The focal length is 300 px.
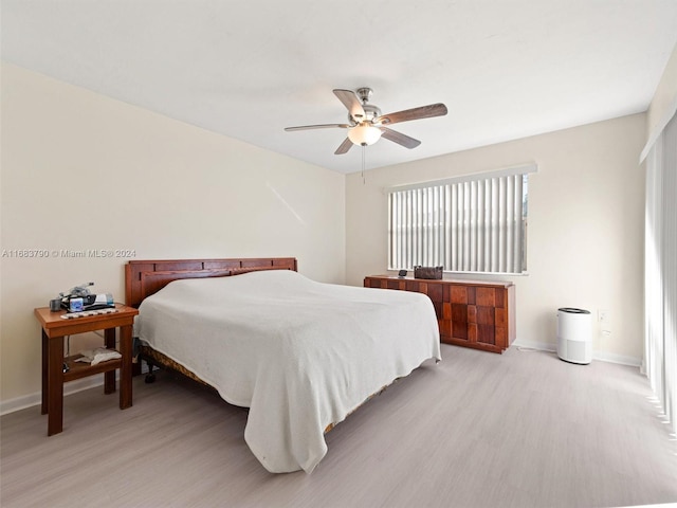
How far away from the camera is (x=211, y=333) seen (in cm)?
208

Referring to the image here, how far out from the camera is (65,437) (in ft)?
6.38

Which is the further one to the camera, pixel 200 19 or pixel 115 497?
pixel 200 19

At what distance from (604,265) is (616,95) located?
1674 millimetres

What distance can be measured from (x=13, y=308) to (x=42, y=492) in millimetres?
1483

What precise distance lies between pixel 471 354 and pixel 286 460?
263 cm

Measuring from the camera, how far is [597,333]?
10.9ft

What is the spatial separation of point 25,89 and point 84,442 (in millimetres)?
2616

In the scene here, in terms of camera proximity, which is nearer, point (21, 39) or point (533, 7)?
point (533, 7)

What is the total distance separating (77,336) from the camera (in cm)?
260

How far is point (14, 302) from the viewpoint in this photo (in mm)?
2295

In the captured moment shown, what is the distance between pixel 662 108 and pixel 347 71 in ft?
8.06

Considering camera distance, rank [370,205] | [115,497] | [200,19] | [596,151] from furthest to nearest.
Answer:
[370,205] > [596,151] > [200,19] > [115,497]

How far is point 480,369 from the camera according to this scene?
3.04 m

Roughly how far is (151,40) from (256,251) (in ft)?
8.12

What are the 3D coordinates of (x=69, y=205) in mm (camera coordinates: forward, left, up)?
(2543, 2251, 403)

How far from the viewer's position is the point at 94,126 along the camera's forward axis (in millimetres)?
2680

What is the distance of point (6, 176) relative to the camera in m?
2.26

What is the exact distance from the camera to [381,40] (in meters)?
1.97

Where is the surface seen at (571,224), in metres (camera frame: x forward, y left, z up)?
(3.44, -2.64, 0.33)

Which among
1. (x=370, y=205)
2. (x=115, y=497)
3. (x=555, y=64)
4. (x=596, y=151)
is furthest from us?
(x=370, y=205)

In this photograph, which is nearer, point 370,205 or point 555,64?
point 555,64

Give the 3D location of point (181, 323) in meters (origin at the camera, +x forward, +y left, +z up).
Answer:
(2.32, 1.20, -0.53)
